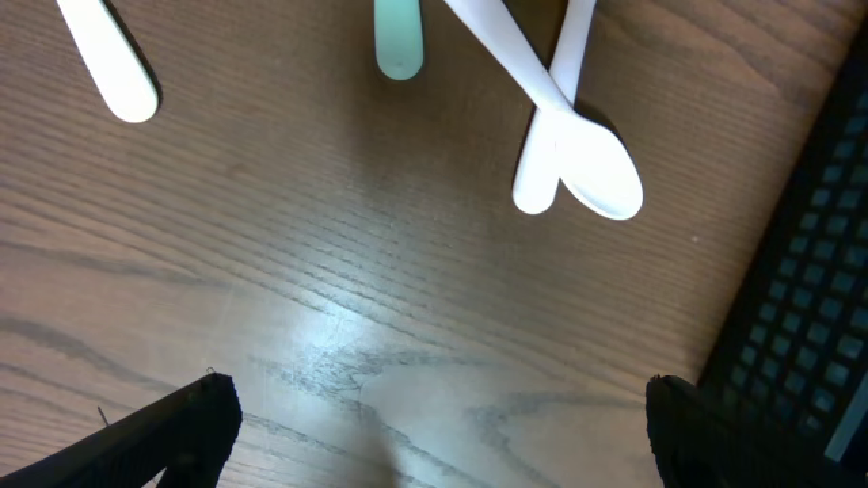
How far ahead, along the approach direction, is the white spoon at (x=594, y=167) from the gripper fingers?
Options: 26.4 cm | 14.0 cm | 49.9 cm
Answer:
14.0 cm
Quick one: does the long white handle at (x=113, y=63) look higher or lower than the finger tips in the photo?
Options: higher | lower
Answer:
higher
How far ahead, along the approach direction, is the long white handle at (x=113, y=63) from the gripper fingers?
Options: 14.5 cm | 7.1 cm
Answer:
14.5 cm
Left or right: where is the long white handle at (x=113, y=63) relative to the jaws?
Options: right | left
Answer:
left
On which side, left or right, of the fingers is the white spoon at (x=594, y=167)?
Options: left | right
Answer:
right
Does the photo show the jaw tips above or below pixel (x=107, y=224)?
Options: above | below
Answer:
below
